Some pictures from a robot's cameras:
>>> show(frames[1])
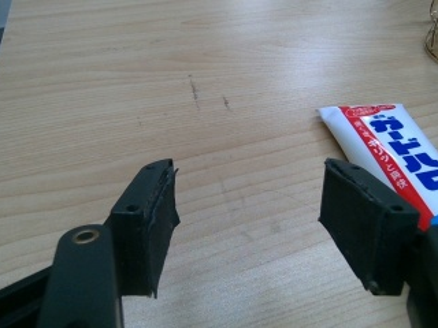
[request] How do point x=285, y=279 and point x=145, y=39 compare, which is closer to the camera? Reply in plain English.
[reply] Of point x=285, y=279 and point x=145, y=39, the camera is closer to point x=285, y=279.
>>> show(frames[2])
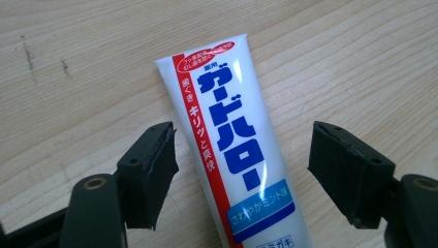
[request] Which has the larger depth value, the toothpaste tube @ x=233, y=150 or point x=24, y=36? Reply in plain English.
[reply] Of the toothpaste tube @ x=233, y=150 and point x=24, y=36, the camera is farther from point x=24, y=36.
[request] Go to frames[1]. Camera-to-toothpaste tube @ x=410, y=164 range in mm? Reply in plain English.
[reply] The toothpaste tube @ x=410, y=164 is at a depth of 152 millimeters.
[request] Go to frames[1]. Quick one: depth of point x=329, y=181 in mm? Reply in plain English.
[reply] Point x=329, y=181 appears at a camera distance of 95 millimeters.
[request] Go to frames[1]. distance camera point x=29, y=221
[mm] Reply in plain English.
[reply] Point x=29, y=221 sits 161 millimeters from the camera.
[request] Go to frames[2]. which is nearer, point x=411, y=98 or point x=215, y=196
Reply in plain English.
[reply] For point x=411, y=98 versus point x=215, y=196, closer to the camera is point x=215, y=196.
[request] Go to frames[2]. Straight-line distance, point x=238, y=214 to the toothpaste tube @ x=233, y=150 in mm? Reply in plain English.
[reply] The distance from point x=238, y=214 to the toothpaste tube @ x=233, y=150 is 29 millimeters.
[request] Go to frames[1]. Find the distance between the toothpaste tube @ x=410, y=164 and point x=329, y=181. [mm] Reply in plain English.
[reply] The toothpaste tube @ x=410, y=164 and point x=329, y=181 sit about 85 millimeters from each other.
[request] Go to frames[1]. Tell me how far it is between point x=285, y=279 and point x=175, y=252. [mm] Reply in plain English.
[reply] Point x=175, y=252 lies at a distance from point x=285, y=279 of about 56 millimeters.
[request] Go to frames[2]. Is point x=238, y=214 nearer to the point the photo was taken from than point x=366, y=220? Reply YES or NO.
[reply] NO
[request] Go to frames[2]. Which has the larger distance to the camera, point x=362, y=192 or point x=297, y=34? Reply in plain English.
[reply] Ranking point x=362, y=192 and point x=297, y=34 by depth, the farther comes out as point x=297, y=34.
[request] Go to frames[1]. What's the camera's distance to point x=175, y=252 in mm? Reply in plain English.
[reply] Point x=175, y=252 has a depth from the camera of 153 millimeters.
